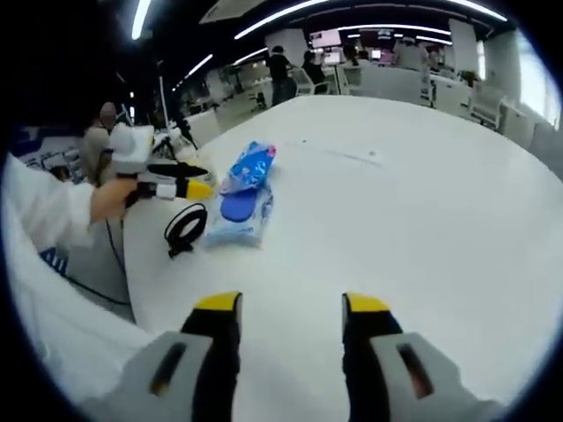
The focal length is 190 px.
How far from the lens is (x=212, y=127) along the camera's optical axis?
6.474ft

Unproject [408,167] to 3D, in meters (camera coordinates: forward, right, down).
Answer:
(0.313, 0.262, -0.093)

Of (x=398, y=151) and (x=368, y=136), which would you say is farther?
(x=368, y=136)

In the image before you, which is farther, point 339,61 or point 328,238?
point 339,61

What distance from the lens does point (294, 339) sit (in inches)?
6.76

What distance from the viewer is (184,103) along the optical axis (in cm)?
431.2

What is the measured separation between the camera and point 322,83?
8.311 feet

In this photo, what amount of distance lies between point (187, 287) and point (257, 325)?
0.143 meters

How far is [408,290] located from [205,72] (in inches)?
242.78

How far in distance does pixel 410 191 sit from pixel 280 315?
0.289 m

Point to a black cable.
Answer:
(184, 230)

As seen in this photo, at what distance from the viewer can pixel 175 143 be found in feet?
1.290

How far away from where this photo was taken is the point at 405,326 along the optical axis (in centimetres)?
13.9

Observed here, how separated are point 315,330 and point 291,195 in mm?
237

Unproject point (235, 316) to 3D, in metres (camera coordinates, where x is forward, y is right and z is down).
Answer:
(0.085, -0.025, 0.056)

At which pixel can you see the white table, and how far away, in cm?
[425,219], 22.2 cm

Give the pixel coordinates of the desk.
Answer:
[425, 200]

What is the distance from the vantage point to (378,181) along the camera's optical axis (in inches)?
12.14

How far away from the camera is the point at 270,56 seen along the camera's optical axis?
2.595 metres

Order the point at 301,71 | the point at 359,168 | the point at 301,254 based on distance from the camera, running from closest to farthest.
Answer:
the point at 301,254 → the point at 359,168 → the point at 301,71
